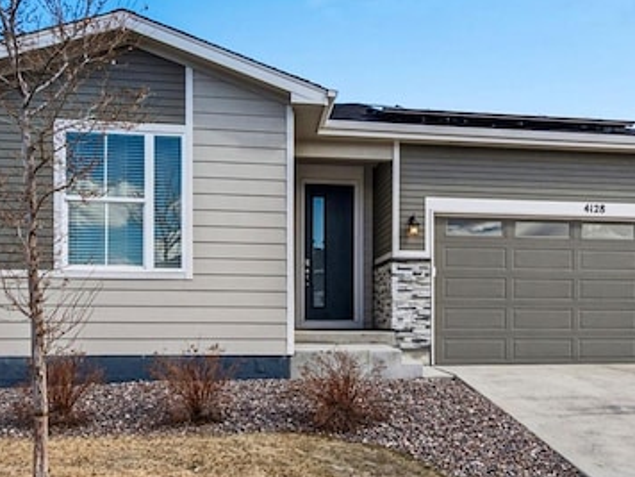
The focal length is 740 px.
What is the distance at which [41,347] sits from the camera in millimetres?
5273

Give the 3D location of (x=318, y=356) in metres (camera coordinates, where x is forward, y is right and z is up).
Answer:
(8.72, 0.02, -1.37)

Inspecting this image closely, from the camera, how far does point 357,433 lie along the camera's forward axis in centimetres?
663

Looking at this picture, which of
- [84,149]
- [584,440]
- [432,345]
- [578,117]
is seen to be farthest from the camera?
[578,117]

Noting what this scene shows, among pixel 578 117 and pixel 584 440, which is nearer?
pixel 584 440

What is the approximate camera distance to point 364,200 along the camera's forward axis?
11700mm

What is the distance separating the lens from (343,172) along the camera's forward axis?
11626 mm

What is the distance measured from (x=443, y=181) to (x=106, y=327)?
4.94 metres

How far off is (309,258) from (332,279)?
500 mm

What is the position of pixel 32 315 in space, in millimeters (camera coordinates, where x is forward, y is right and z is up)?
(5051, -1818, -494)

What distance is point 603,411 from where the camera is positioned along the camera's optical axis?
746 centimetres

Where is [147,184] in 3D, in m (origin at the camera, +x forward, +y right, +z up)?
(8.87, -1.95, 0.62)

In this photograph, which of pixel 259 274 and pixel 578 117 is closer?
pixel 259 274

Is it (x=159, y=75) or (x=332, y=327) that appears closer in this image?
(x=159, y=75)

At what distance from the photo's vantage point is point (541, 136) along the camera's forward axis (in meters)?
10.5

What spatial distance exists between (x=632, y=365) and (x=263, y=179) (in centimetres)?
609

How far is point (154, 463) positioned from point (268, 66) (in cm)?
476

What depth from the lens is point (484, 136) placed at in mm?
10429

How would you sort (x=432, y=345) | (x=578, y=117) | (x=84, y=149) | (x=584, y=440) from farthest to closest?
1. (x=578, y=117)
2. (x=432, y=345)
3. (x=84, y=149)
4. (x=584, y=440)

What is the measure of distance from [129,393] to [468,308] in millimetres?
4897

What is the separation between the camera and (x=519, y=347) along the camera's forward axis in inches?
419

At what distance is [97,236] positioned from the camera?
29.1 feet

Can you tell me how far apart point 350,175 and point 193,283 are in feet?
12.0
